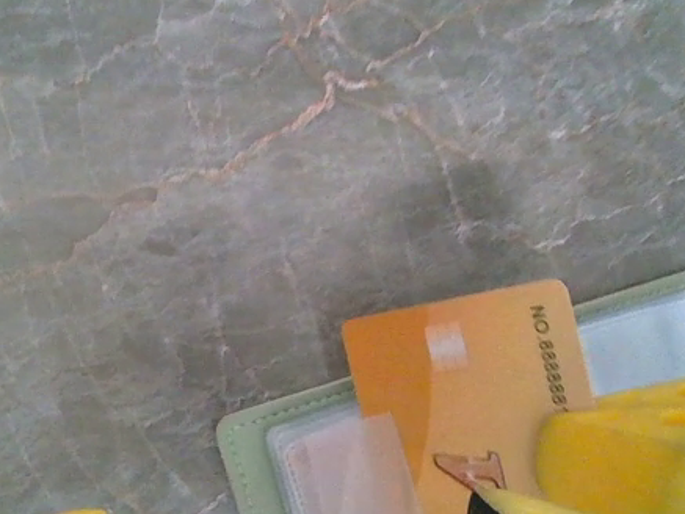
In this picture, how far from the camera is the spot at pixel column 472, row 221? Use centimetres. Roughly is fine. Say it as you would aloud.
eighteen centimetres

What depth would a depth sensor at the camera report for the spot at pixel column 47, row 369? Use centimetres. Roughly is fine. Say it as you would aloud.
fifteen centimetres

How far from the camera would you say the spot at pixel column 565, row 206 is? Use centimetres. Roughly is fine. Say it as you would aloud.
nineteen centimetres

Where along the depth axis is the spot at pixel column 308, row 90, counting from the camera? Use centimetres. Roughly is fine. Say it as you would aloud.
seventeen centimetres

